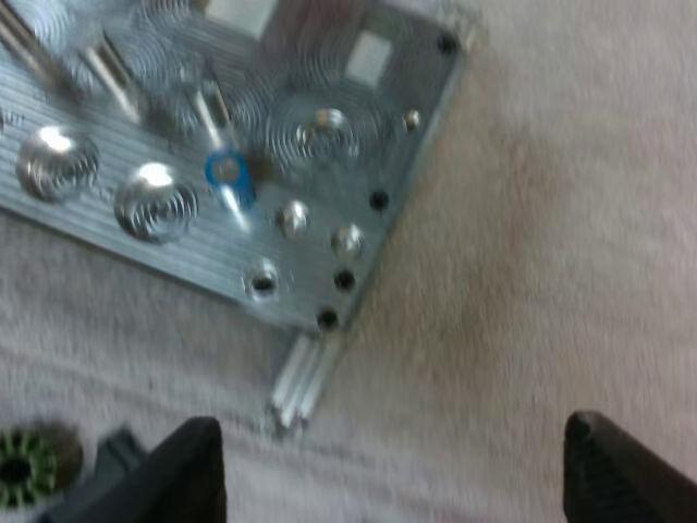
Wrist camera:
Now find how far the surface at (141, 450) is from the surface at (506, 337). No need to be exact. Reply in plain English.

Looks like 22 centimetres.

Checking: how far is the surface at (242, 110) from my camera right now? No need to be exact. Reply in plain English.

About 34 centimetres.

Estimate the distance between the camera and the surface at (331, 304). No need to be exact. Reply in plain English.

33 centimetres.

